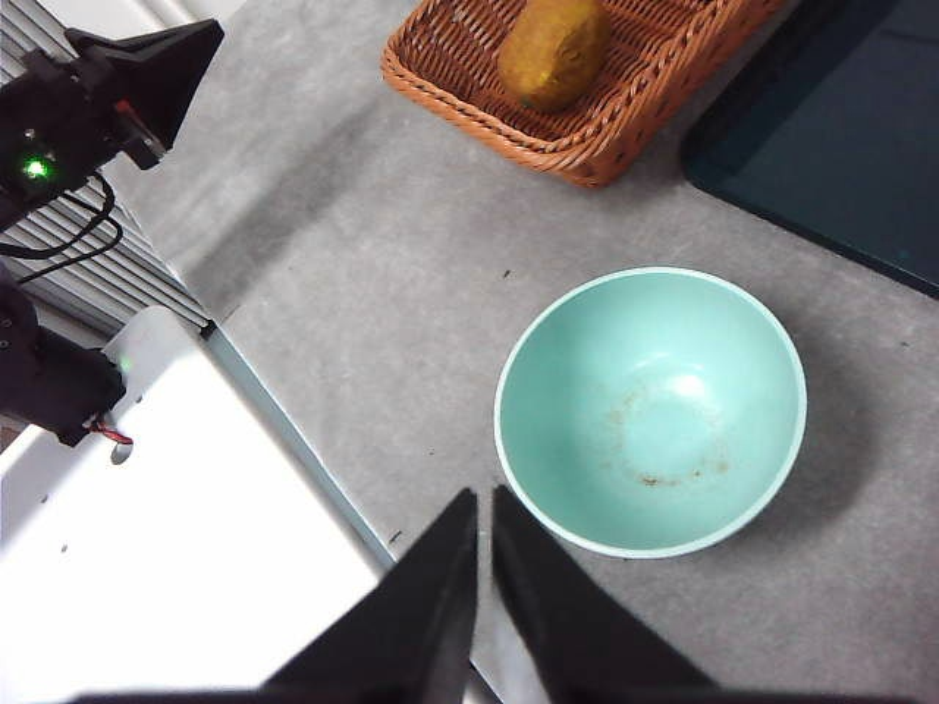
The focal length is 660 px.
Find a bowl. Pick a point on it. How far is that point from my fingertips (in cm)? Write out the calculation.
Where the fingertips would meet: pixel (486, 508), depth ≈ 12.3 cm
Bowl: pixel (650, 396), depth ≈ 31.2 cm
Ahead = object depth − fingertip depth = 31.2 − 12.3 = 18.9 cm
Right of the fingertips ≈ 7.9 cm
Down from the fingertips ≈ -0.8 cm
Straight-line distance = √(ahead² + right² + down²) = √(18.9² + 7.9² + (-0.8)²) = 20.5 cm
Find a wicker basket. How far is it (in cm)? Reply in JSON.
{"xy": [421, 50], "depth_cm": 42.3}
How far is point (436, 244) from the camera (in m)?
0.41
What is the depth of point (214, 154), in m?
0.56
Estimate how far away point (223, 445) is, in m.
0.41
